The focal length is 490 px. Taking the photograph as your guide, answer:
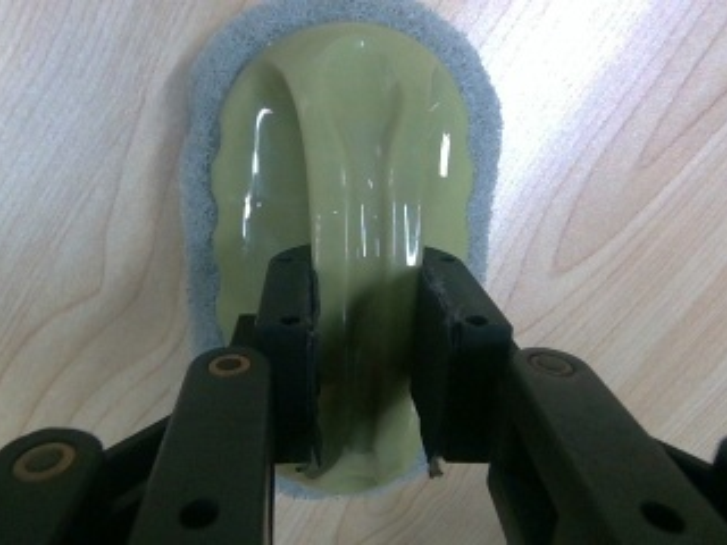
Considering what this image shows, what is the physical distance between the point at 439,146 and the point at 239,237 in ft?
0.149

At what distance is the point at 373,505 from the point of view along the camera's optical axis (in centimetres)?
17.9

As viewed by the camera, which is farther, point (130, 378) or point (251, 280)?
point (130, 378)

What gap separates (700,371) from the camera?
183 millimetres

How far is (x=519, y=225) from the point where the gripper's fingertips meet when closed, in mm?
70

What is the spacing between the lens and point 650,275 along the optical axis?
17.0 cm

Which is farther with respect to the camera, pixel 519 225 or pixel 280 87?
pixel 519 225

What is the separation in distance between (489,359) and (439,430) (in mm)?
14

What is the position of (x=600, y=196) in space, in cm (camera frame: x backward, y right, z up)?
(-16.0, 7.3, 2.4)

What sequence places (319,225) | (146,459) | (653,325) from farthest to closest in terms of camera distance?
(653,325) → (319,225) → (146,459)

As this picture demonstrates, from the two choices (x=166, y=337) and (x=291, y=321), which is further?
(x=166, y=337)

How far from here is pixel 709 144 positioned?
0.160 meters

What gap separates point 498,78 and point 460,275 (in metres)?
0.081

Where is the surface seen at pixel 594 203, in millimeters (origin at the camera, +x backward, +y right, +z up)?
(-160, 71, 22)

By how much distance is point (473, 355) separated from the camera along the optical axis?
7.7cm

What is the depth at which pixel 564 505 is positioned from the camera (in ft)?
0.186

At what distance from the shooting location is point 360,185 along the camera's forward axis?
0.087 meters

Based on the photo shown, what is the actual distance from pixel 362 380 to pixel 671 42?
135 mm

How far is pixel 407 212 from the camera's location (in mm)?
90

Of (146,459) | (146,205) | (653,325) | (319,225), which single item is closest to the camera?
(146,459)

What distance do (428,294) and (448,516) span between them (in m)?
0.131

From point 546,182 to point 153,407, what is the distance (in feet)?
0.476

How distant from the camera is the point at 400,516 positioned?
18.2 cm

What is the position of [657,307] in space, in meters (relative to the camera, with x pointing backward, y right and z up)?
(-0.173, 0.097, -0.012)

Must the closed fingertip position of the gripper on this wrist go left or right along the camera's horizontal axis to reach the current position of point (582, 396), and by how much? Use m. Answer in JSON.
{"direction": "right", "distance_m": 0.031}

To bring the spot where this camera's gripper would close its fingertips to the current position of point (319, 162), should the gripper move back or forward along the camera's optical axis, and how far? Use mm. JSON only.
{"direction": "back", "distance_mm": 30}

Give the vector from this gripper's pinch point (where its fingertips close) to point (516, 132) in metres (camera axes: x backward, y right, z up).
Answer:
(-0.036, 0.046, 0.049)
